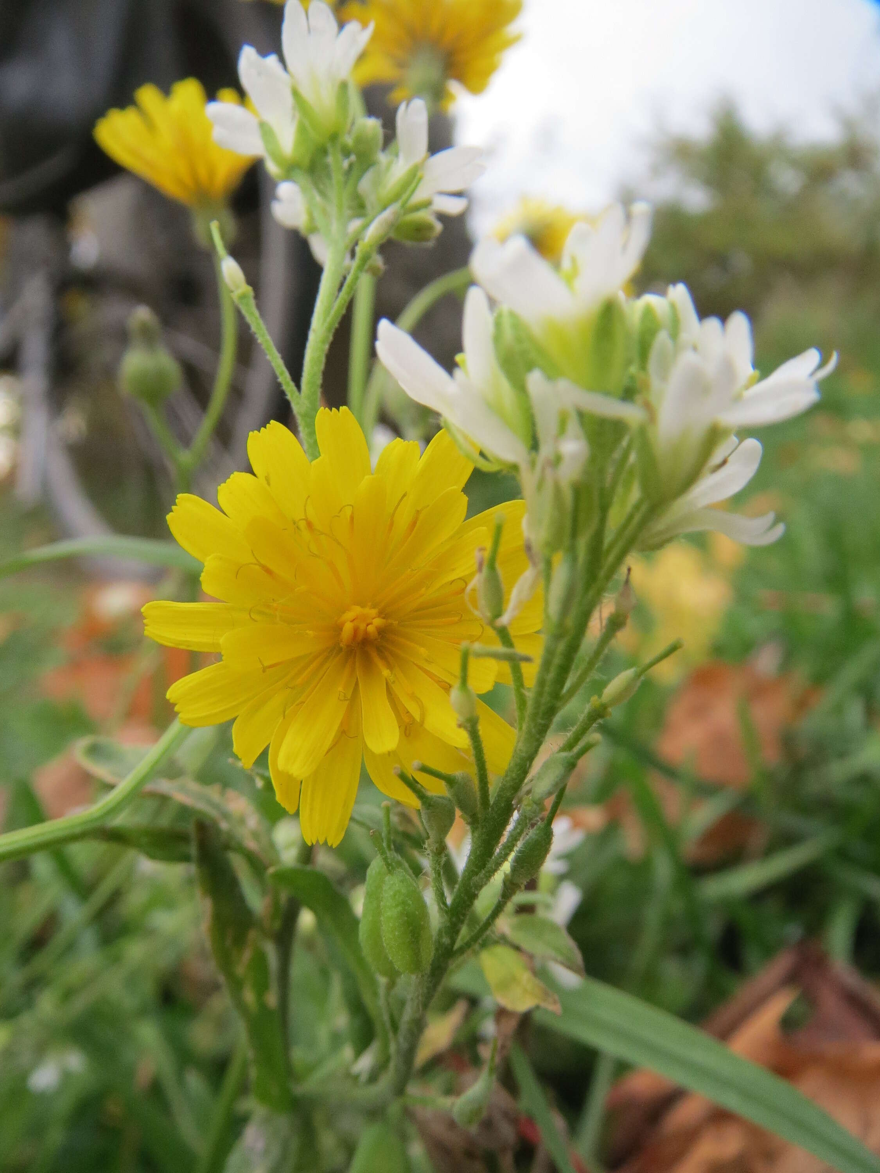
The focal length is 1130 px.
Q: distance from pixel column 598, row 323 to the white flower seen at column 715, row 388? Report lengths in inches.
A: 0.3 inches
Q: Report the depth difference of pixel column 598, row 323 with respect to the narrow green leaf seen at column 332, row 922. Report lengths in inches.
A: -1.0 inches
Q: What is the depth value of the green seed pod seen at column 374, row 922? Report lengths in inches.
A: 2.7 inches
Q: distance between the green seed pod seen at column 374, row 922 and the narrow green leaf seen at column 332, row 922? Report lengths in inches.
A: 0.6 inches
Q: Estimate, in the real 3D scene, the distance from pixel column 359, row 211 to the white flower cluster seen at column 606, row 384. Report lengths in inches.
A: 1.2 inches
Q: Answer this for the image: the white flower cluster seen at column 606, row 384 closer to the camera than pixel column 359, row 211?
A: yep
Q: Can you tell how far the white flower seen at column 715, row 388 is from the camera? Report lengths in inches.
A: 2.2 inches
